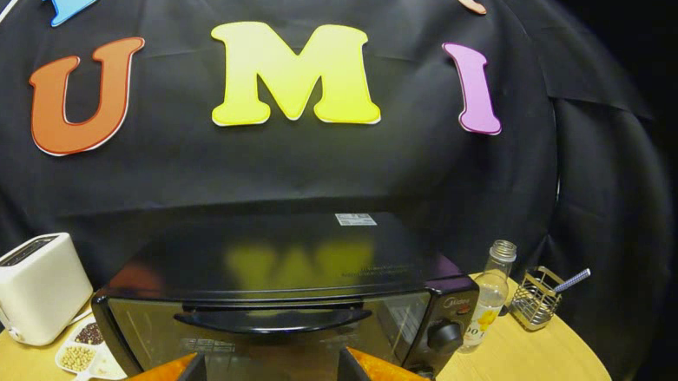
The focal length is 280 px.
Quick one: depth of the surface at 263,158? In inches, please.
20 in from the camera.
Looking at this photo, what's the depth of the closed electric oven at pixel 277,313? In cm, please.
16 cm from the camera.
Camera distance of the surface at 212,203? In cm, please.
About 48 cm from the camera.
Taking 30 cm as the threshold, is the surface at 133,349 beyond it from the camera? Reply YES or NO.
NO.
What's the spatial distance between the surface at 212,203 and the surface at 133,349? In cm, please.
Looks like 36 cm.
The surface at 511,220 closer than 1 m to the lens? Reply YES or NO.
YES.
